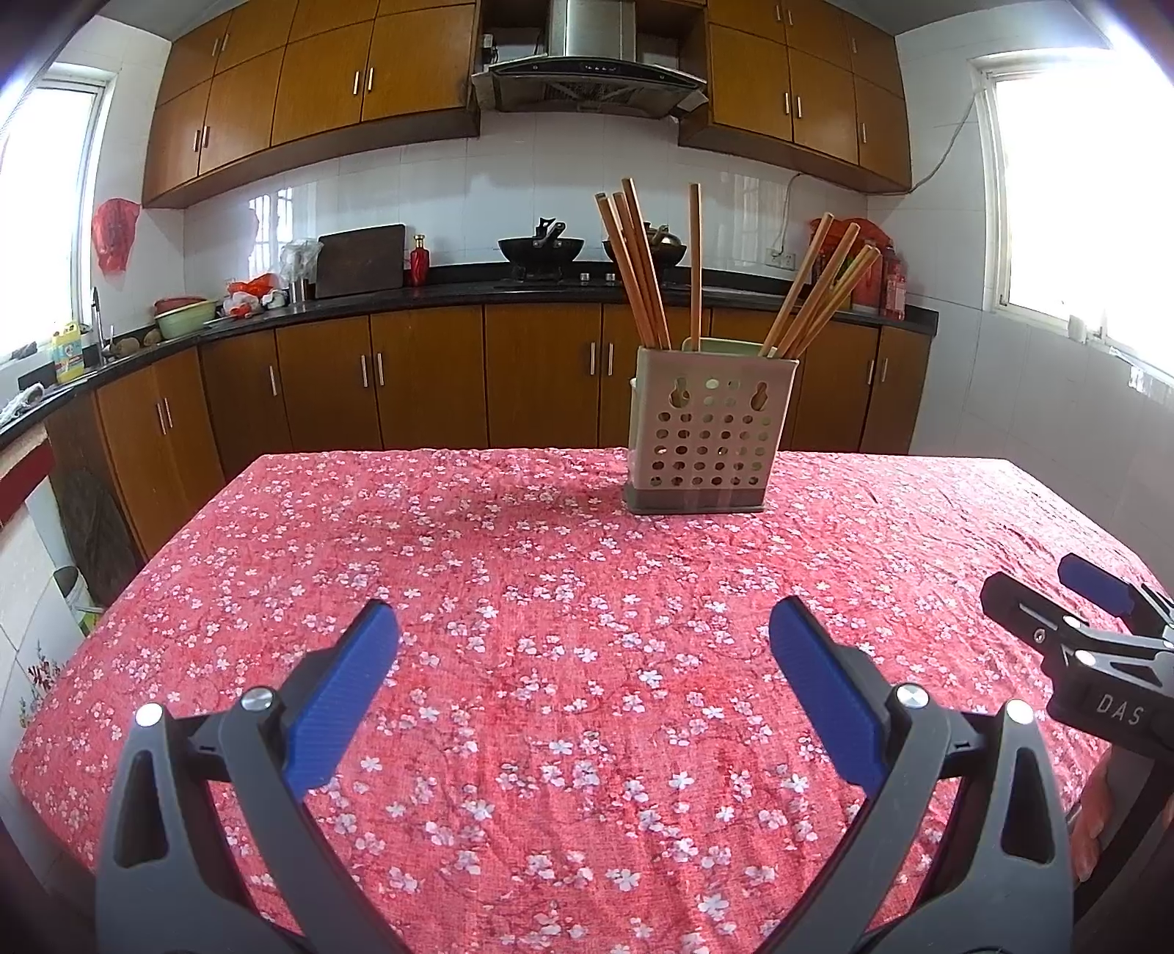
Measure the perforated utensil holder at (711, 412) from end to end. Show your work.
Real size ≈ 15.8 cm
Edge pixels: (704, 512), (717, 339)
Size in the image = √((717 − 704)² + (512 − 339)²) = 173 px
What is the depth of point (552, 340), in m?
1.422
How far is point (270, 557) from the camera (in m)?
0.303
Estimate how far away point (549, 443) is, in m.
1.587
